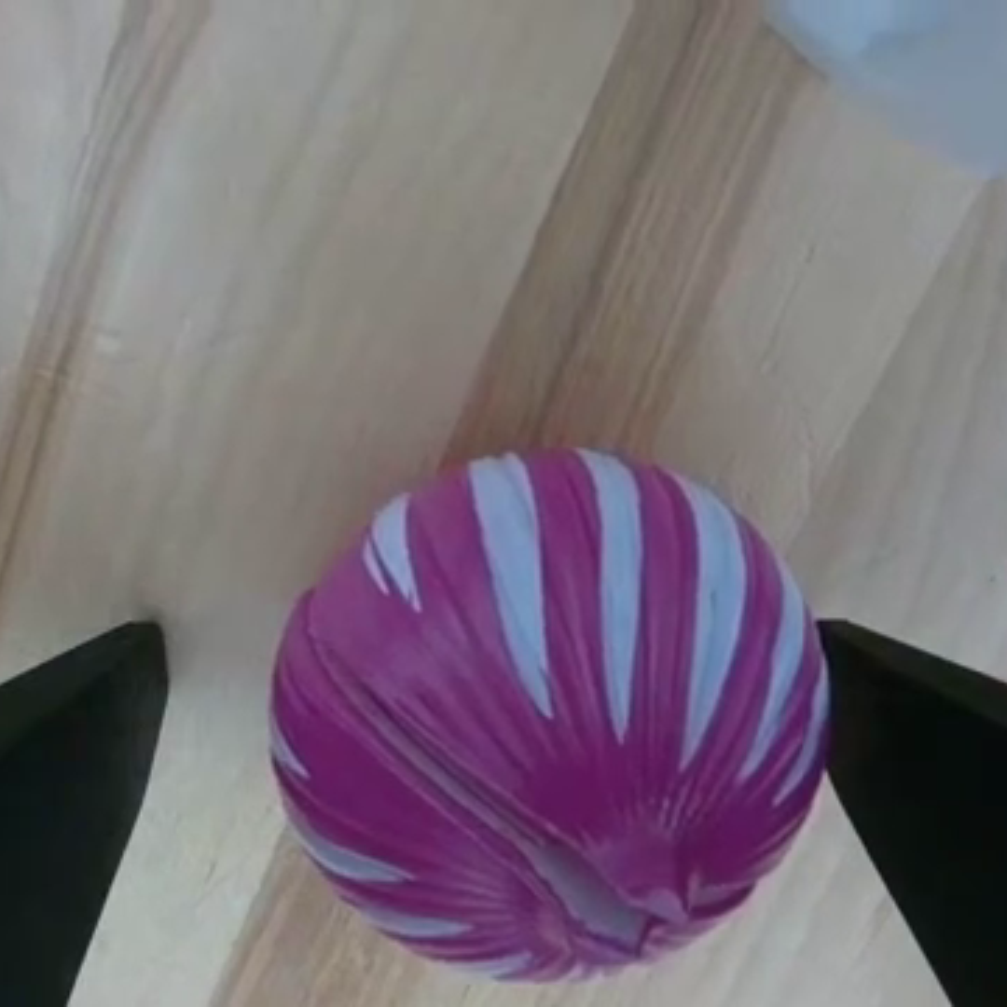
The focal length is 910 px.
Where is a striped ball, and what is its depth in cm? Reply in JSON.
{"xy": [546, 711], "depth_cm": 7.6}
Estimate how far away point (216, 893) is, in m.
0.125
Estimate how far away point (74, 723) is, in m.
0.084
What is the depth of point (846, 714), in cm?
9.6
